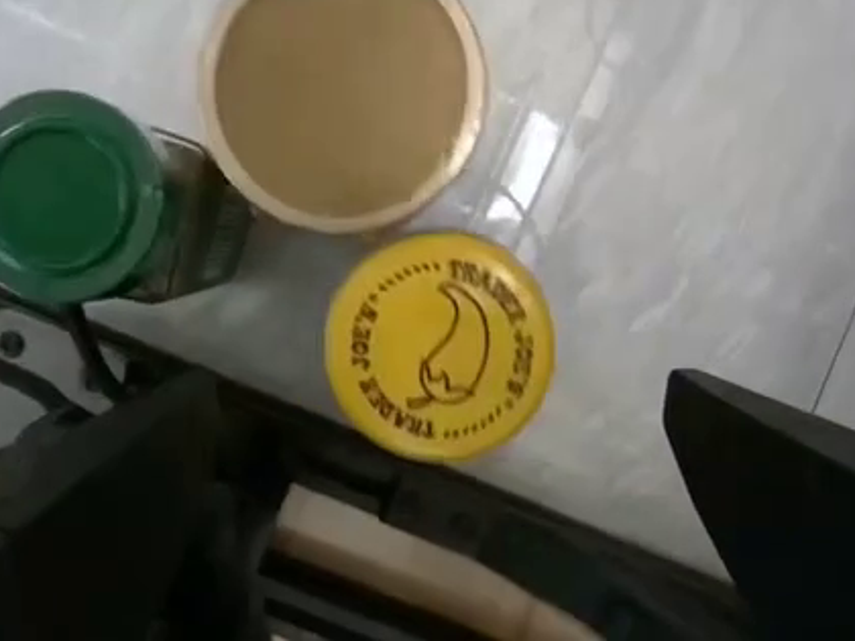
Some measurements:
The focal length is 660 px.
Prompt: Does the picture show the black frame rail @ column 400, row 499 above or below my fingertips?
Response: The black frame rail @ column 400, row 499 appears below the fingertips in the picture.

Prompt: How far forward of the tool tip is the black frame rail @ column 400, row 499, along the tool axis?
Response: The approach depth from the fingertips to the black frame rail @ column 400, row 499 is about 0.092 m.

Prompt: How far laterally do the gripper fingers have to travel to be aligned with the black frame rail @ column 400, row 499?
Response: Lining my fingers up with the black frame rail @ column 400, row 499 takes a sideways move of 0.005 m to the left.

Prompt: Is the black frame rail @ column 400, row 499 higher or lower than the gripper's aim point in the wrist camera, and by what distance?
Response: In the wrist view, the vertical jog that puts the tool tip in line with the black frame rail @ column 400, row 499 is 0.094 m down.

